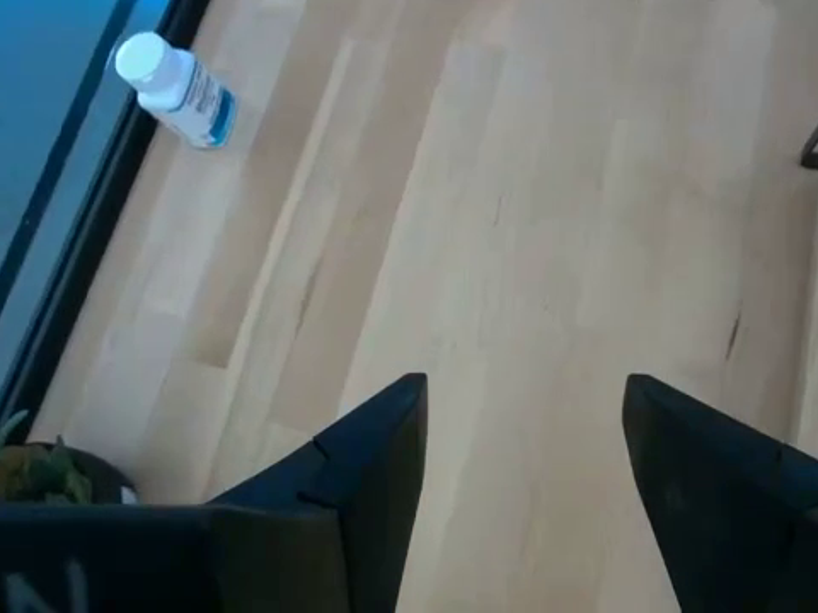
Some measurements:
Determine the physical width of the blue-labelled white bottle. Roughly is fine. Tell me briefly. The blue-labelled white bottle: about 2 inches.
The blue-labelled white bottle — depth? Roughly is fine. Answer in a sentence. I'd say 16 inches.
